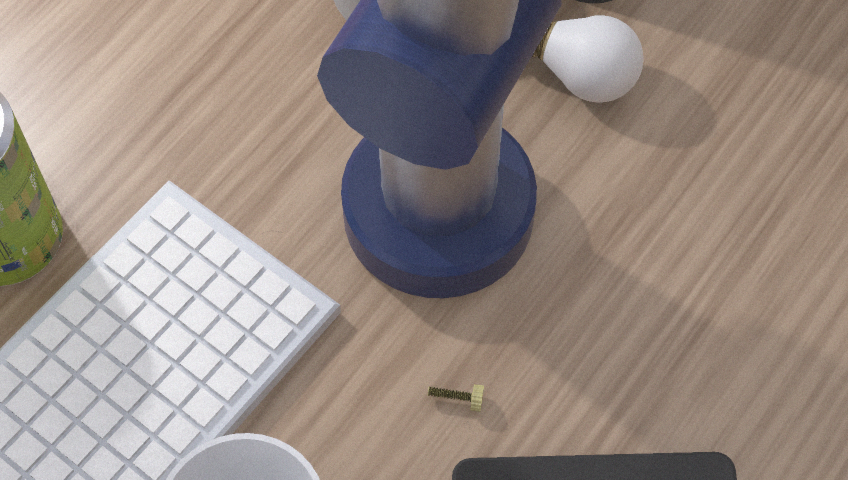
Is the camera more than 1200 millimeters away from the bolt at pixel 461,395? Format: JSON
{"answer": false}
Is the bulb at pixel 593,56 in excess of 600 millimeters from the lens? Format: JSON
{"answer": true}
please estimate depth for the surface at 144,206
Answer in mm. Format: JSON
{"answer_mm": 843}
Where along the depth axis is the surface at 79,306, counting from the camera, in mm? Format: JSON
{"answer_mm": 810}
